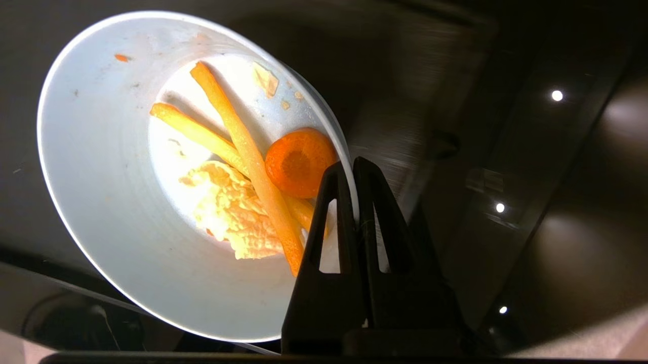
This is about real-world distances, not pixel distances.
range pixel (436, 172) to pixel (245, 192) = 11.4 cm
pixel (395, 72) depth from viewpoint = 18.3 cm
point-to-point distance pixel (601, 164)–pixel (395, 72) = 13.2 cm
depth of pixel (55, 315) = 27.0 cm
